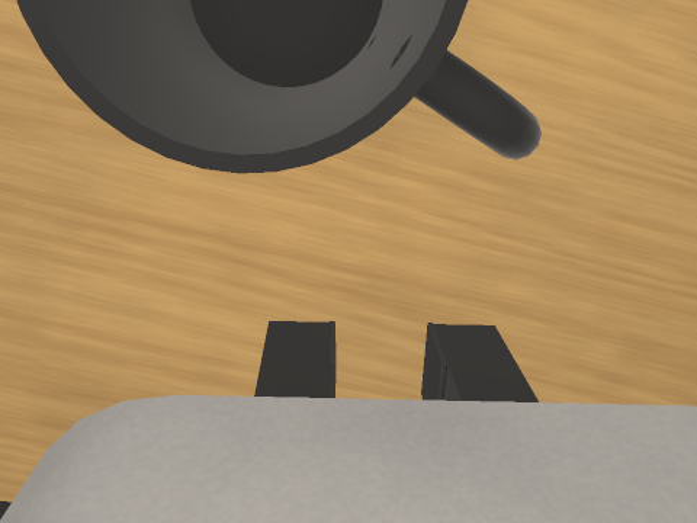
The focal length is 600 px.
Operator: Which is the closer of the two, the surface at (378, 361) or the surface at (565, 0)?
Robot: The surface at (565, 0)
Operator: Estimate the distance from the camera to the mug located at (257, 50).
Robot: 190 mm
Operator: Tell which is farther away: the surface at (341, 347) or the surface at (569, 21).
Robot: The surface at (341, 347)
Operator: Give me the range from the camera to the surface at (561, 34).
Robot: 197 mm
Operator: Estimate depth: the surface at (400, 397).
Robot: 245 mm
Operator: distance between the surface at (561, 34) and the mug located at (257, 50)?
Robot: 98 mm
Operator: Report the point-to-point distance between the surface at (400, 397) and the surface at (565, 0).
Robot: 155 mm
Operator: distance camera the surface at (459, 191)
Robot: 215 mm
